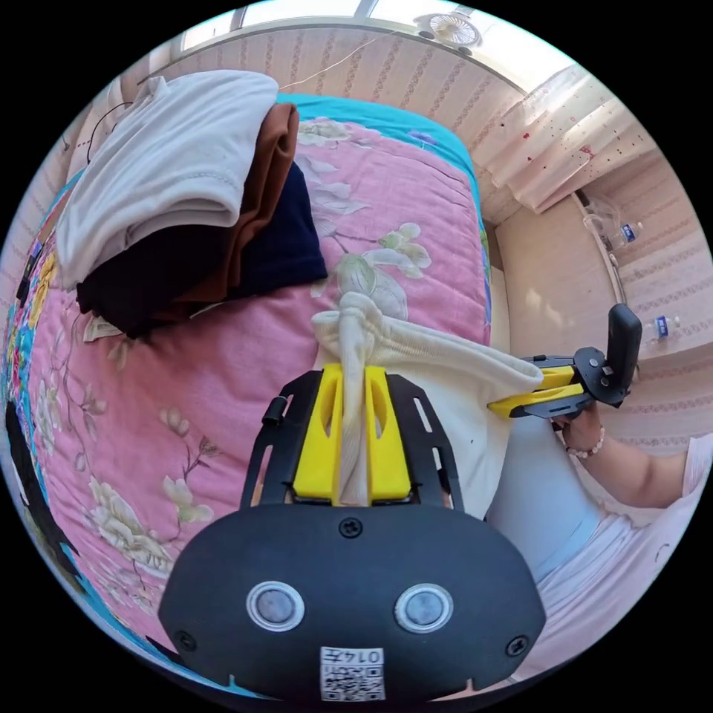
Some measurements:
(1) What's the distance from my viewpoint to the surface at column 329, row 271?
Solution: It's roughly 14.2 cm from the lens.
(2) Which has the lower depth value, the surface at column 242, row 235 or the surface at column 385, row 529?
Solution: Closer: the surface at column 385, row 529
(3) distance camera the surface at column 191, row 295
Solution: I'd estimate 9.8 cm.
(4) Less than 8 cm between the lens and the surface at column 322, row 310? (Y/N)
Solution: N
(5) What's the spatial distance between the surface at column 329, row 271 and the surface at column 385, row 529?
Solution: Straight line: 15.0 cm.
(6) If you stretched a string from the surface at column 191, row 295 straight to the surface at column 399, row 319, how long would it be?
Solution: They're about 13.3 cm apart.
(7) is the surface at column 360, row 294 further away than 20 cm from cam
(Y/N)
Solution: N
